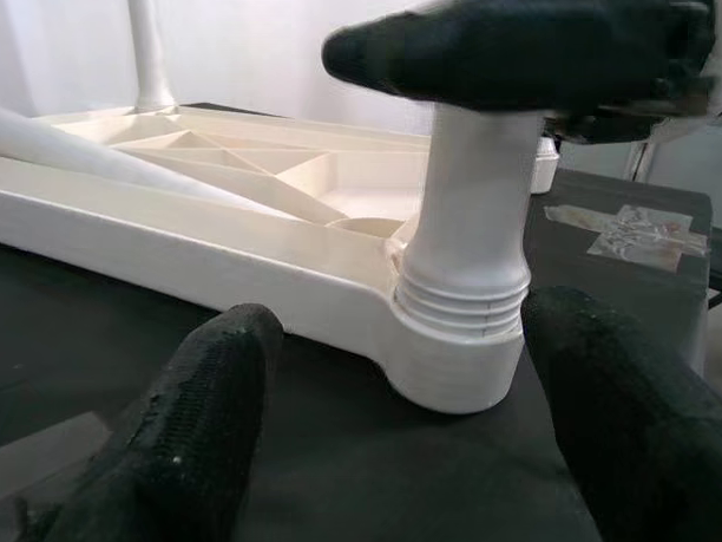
<question>For this photo, is the socket seen at (461, 337) or the point at (21, 201) closer to the camera?
Options: the socket seen at (461, 337) | the point at (21, 201)</question>
<answer>the socket seen at (461, 337)</answer>
<question>Let me know the depth of the point at (615, 228).
Options: 43 cm | 26 cm</question>
<answer>43 cm</answer>
<question>If you measured from the camera, would the point at (590, 230) or the point at (415, 298) be closer?
Options: the point at (590, 230) | the point at (415, 298)</question>
<answer>the point at (415, 298)</answer>
<question>How far off is the point at (340, 328) from whoever took this picture?
Options: 21 cm | 29 cm</question>
<answer>21 cm</answer>
<question>Is the point at (606, 285) more than 60 cm from where the picture was taken?
Options: Yes | No</question>
<answer>No</answer>
<question>How far away from the viewer does the point at (156, 100) sit?
Options: 52 cm | 77 cm</question>
<answer>52 cm</answer>
